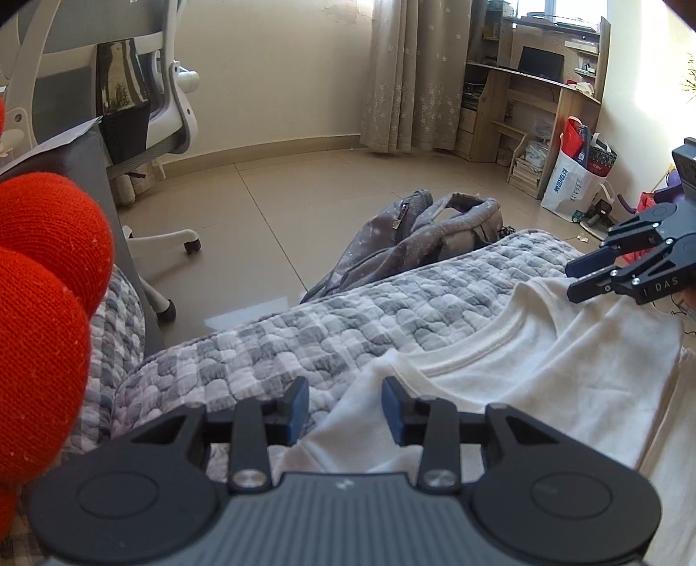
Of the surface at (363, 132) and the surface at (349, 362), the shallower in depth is the surface at (349, 362).
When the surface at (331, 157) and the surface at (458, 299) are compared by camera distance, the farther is the surface at (331, 157).
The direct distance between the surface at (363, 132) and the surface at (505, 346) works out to 197.5 cm.
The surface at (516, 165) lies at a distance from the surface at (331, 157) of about 113.3 cm.
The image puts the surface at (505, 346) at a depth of 21.6 cm.
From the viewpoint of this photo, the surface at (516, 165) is 163.8 cm away.
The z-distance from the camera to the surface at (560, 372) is 17.6 cm.
